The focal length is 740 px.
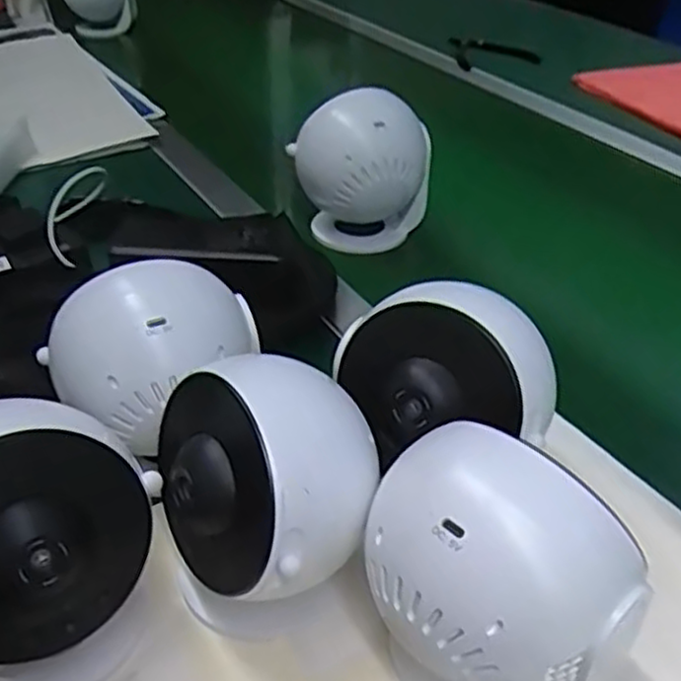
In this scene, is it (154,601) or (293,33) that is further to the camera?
(293,33)

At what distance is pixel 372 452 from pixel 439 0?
135.2 centimetres

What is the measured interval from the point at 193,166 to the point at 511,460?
0.651 meters

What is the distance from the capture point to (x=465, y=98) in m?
1.085

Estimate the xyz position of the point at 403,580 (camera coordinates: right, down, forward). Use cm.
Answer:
(2.3, 8.8, 26.9)

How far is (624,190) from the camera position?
4.053 ft

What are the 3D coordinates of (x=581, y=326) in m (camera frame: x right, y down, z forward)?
(0.435, -0.024, 1.366)

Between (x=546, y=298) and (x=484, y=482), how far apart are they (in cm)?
114.2

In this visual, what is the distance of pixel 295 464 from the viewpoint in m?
0.294

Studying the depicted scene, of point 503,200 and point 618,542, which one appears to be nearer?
point 618,542

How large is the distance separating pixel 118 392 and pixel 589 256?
110.4 centimetres

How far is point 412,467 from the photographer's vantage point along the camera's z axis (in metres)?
0.299

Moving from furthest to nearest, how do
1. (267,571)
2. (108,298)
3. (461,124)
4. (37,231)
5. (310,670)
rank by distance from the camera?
(461,124) → (37,231) → (108,298) → (310,670) → (267,571)

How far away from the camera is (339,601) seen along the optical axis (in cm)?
36.1

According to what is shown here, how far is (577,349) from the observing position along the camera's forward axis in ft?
4.538

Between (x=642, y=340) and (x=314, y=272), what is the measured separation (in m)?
0.965

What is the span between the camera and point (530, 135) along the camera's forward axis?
1.156m

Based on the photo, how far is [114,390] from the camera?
35.9 cm

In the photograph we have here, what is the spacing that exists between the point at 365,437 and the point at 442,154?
92.6 cm

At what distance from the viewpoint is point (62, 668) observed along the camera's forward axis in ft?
1.072

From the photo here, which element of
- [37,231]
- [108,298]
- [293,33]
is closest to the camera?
[108,298]

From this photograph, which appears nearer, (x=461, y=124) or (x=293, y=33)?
(x=461, y=124)

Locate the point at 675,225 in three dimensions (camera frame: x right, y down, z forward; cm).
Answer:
(54.4, -18.4, 124.5)
